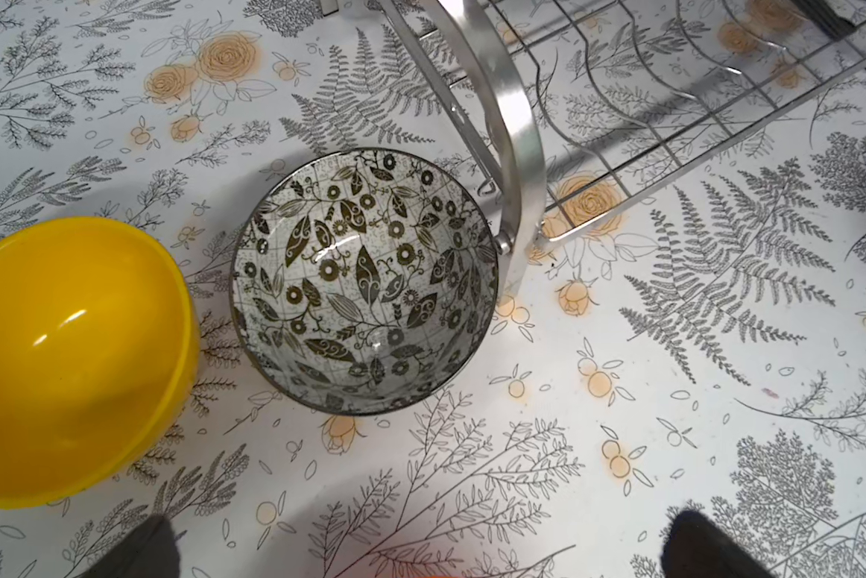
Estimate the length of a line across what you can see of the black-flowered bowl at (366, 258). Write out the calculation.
Physical span ≈ 11.8 cm
Edge pixels: (232, 281), (497, 281)
Span in pixels = 497 - 232 = 265 px
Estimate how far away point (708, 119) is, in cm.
32.9
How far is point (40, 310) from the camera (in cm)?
23.9
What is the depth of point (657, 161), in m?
0.316
